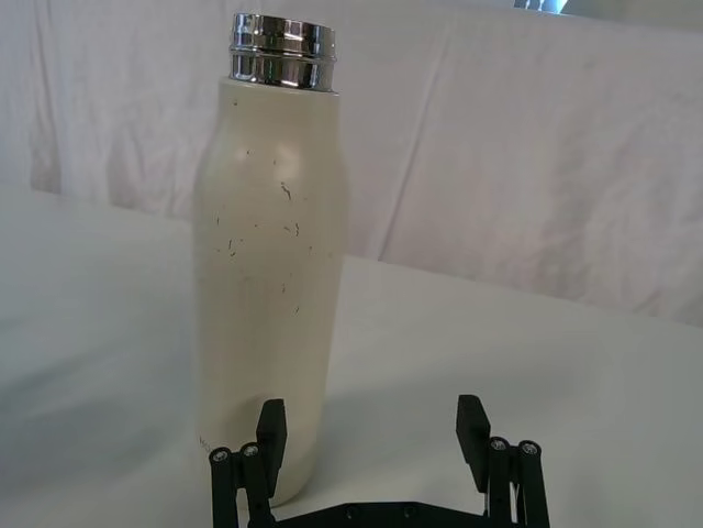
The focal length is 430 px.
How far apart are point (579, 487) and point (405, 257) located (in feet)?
1.194

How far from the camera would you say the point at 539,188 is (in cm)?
53.0

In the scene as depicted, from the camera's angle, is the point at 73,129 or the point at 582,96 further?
the point at 73,129

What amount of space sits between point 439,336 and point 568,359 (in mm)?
121

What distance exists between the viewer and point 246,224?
16.0 cm

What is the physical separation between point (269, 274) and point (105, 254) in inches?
15.11

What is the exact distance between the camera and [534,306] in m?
0.502

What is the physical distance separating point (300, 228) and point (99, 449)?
0.611ft

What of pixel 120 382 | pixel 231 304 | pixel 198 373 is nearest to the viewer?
pixel 231 304

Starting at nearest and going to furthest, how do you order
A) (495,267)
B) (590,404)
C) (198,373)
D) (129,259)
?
1. (198,373)
2. (590,404)
3. (129,259)
4. (495,267)

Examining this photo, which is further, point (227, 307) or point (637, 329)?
point (637, 329)

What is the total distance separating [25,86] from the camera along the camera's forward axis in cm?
60.1

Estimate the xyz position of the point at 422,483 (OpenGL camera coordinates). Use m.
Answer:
(0.039, -0.124, -0.251)

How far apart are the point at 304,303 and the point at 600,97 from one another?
476mm

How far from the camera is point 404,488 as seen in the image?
0.246 meters

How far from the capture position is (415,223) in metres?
0.568

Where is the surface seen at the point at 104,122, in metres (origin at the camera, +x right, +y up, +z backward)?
(-0.351, 0.208, -0.601)

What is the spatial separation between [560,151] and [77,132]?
0.653 metres

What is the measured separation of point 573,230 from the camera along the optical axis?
54.2cm

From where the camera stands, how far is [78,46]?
0.569m

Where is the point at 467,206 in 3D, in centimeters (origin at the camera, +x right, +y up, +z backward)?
(14.2, 8.2, -55.0)

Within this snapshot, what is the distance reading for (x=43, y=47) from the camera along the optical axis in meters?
0.577

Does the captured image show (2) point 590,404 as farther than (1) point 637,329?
No
